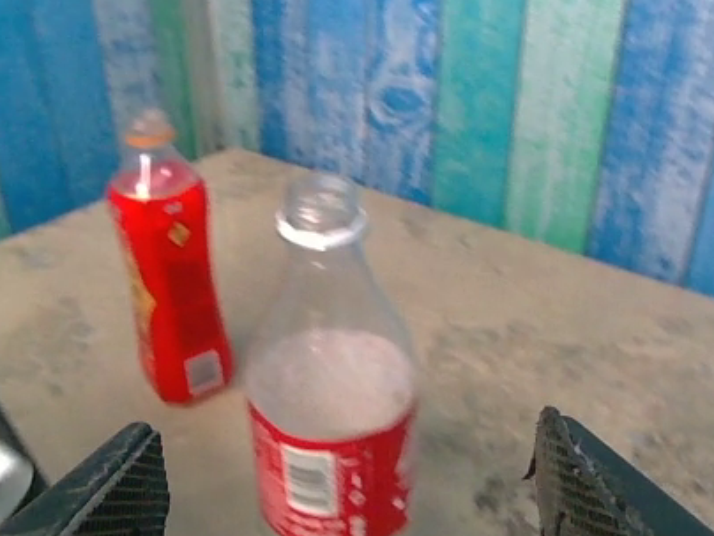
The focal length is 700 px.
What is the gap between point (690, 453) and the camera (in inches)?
18.70

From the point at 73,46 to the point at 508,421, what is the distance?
65.6 centimetres

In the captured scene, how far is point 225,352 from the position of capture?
1.714 ft

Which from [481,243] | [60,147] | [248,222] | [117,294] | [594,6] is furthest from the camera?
[60,147]

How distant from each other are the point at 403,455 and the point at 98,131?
73.0 cm

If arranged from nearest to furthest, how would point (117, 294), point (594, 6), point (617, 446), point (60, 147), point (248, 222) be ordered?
point (617, 446), point (594, 6), point (117, 294), point (248, 222), point (60, 147)

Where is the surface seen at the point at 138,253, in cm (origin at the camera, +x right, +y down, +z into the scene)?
(-14.4, -1.0, 45.3)

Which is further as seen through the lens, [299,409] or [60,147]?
[60,147]

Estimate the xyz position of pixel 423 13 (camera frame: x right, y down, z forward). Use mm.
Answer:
(70, -271, 722)

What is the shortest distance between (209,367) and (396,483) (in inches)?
10.33

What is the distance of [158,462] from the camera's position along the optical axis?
95mm

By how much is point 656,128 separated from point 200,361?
0.443m

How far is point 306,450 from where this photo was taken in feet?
0.862

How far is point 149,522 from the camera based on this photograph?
0.296 feet

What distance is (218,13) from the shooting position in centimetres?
91.3

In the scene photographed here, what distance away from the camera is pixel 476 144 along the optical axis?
2.444 feet

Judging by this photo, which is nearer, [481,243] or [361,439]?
[361,439]

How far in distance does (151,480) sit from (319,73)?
0.802 metres

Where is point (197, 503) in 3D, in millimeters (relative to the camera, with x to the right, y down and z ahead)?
(-102, 149, 447)

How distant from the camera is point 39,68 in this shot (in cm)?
78.1

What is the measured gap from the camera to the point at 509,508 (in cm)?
44.0

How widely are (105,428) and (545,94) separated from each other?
19.48 inches

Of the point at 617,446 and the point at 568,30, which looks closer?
the point at 617,446
